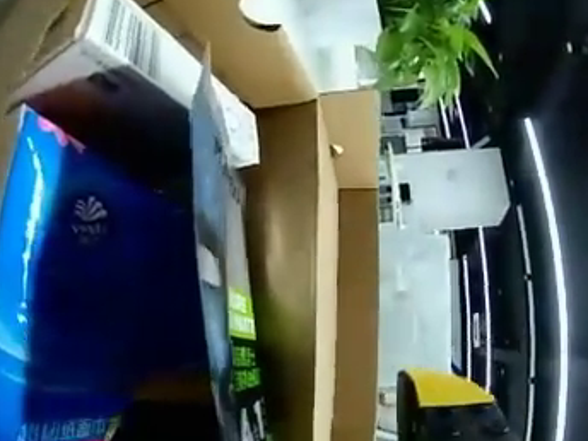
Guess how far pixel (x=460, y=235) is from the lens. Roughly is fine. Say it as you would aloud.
seventeen feet
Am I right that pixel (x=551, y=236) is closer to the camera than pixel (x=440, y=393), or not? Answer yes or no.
no
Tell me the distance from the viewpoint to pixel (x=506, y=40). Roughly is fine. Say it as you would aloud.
twelve feet
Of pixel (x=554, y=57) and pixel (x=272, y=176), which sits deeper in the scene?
pixel (x=554, y=57)
